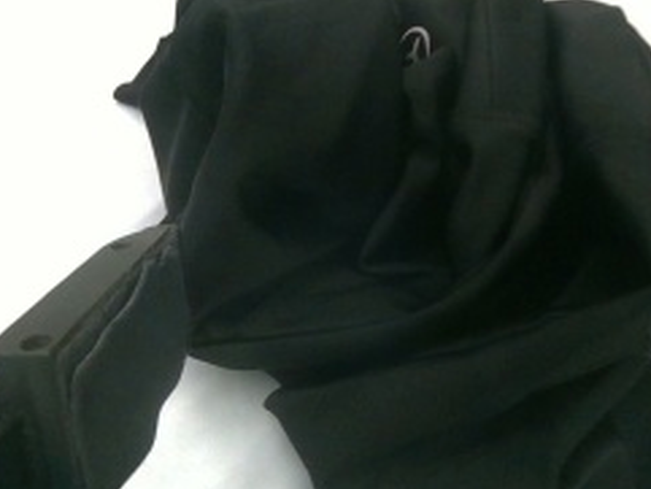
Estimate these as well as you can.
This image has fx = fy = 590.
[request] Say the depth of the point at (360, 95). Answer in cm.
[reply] about 14.3 cm
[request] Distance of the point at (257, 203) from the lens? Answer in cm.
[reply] about 13.6 cm
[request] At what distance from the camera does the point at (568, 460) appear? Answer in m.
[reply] about 0.144 m
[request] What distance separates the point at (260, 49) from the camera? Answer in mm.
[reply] about 128 mm
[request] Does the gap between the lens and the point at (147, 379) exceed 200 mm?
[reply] nope
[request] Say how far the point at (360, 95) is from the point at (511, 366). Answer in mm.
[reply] about 75 mm
